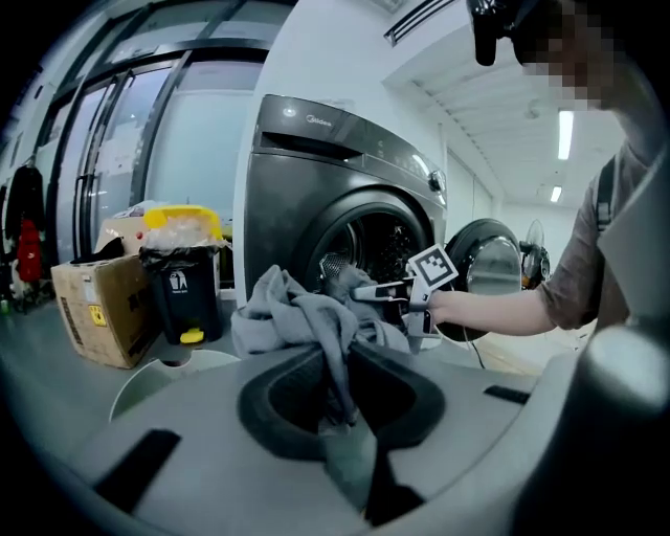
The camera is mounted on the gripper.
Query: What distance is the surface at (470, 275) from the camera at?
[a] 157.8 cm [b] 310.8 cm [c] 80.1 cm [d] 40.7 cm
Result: [d]
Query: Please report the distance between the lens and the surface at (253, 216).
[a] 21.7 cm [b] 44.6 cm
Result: [a]
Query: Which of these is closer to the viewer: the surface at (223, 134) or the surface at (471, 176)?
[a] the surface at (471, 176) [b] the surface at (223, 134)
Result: [b]
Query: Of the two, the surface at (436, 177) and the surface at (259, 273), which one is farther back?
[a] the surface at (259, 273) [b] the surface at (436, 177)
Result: [b]
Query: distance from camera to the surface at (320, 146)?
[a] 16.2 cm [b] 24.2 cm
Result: [b]
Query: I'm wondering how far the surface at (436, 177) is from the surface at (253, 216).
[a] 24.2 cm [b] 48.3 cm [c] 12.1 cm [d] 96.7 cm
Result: [b]
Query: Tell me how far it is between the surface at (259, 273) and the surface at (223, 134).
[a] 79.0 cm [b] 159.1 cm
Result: [b]
